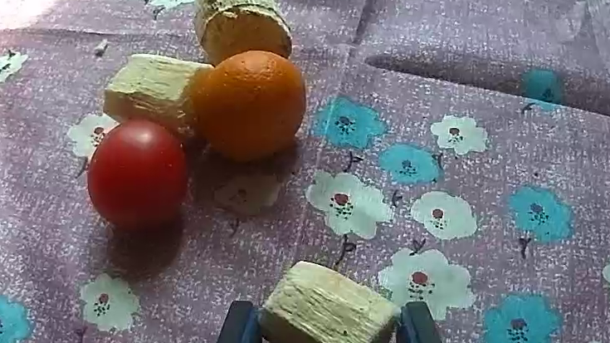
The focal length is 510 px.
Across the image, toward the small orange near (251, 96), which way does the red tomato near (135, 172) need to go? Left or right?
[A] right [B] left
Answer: A
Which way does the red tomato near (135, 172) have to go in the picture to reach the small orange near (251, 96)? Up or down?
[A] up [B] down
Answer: A
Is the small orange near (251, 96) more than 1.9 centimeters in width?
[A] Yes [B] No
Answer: A
